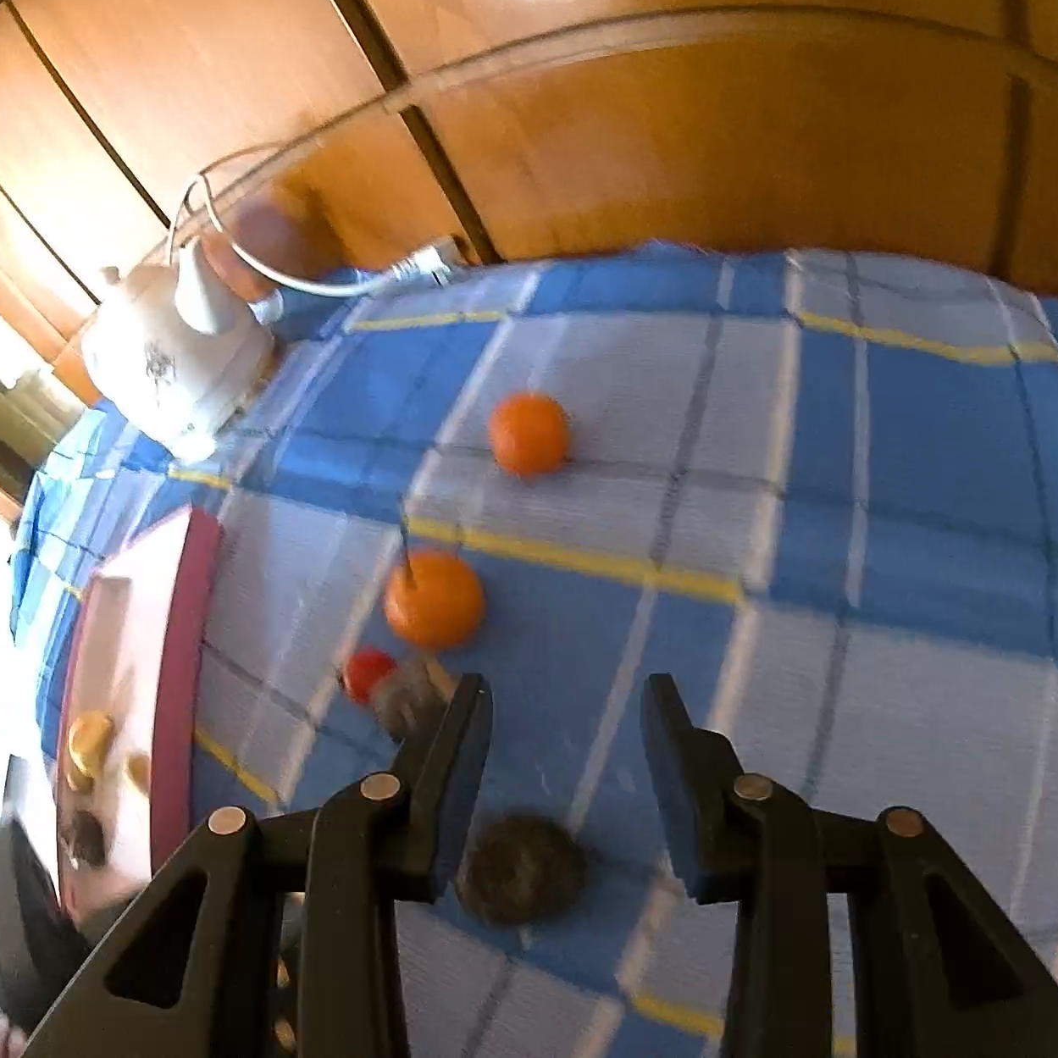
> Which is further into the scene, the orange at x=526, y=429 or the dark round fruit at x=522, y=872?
the orange
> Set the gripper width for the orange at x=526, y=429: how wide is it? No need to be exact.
3cm
